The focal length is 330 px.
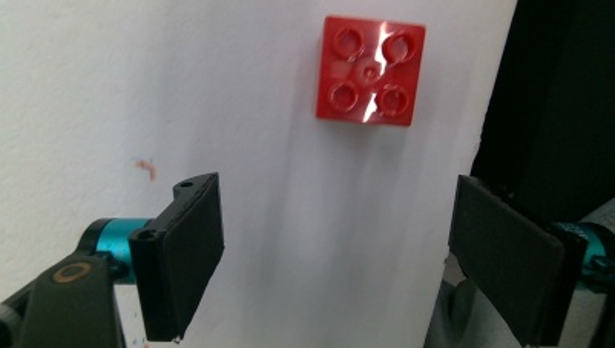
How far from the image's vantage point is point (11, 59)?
144mm

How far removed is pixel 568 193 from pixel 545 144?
43 mm

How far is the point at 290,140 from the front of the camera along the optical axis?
0.486 feet

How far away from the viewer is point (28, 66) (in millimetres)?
144

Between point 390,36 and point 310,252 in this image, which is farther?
point 310,252

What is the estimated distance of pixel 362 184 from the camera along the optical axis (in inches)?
5.96

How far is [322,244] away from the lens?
15.8 cm

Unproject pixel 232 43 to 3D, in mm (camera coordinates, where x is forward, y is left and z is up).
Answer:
(141, 32, 55)

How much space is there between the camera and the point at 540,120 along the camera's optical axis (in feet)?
0.781

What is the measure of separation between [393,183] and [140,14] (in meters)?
0.131

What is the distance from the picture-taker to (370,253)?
15.8 cm

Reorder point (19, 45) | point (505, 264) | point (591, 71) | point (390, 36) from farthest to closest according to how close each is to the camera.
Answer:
point (591, 71) → point (19, 45) → point (390, 36) → point (505, 264)

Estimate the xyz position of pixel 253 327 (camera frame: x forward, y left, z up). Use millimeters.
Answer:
(168, 27, -78)

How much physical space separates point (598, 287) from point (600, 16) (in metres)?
0.239

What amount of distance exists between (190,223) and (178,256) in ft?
0.033

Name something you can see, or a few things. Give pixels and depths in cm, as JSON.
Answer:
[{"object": "red brick", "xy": [373, 72], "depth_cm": 10.2}]

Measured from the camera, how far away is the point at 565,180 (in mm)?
247

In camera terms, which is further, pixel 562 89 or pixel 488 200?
pixel 562 89
